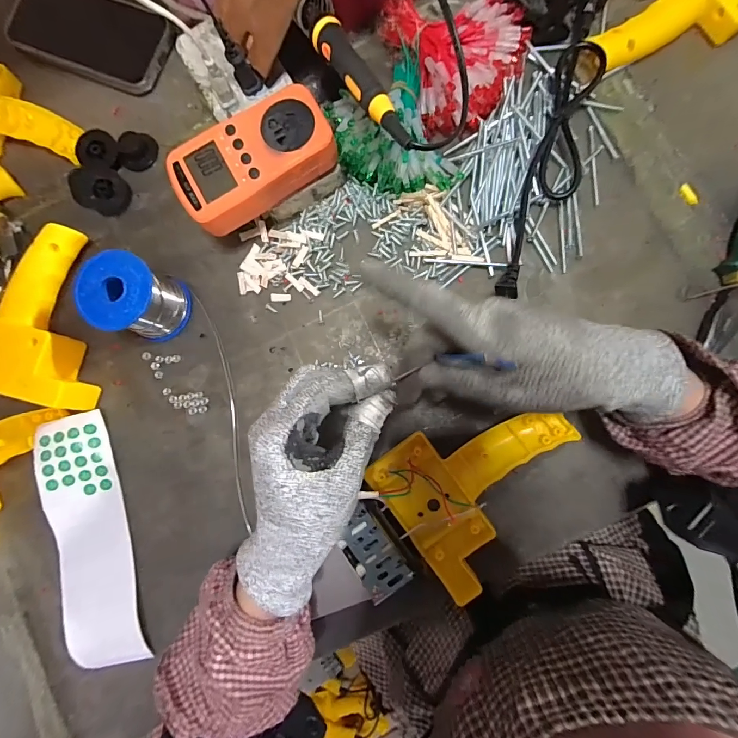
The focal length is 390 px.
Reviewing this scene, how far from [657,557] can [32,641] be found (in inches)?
25.35

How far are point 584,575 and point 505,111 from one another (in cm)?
47.1

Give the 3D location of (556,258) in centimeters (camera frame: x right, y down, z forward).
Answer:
(16.4, -9.7, 33.7)

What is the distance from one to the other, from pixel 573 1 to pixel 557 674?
535 mm

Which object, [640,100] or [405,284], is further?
[640,100]

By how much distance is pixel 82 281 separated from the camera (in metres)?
0.301

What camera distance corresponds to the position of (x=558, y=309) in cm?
33.3

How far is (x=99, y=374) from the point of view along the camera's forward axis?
0.361 meters

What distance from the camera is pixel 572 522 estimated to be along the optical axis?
1.045ft

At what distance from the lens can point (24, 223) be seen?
0.371 metres

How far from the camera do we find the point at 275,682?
0.244 m

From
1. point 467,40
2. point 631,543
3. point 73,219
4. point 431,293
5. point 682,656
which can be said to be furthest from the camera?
point 631,543

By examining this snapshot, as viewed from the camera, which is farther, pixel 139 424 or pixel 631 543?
pixel 631 543

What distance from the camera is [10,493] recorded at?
1.166ft

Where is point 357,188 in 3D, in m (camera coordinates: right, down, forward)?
(-0.011, -0.165, 0.351)

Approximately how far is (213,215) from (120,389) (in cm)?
18.5

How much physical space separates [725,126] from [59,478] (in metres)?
0.658

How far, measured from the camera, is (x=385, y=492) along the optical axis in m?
0.330

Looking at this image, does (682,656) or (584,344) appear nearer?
(584,344)

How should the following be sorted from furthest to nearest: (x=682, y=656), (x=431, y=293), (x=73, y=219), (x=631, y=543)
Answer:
(x=631, y=543), (x=73, y=219), (x=682, y=656), (x=431, y=293)

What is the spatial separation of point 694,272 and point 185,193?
0.424m

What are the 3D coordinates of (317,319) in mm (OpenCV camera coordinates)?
(-47, -45, 351)

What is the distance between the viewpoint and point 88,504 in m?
0.339
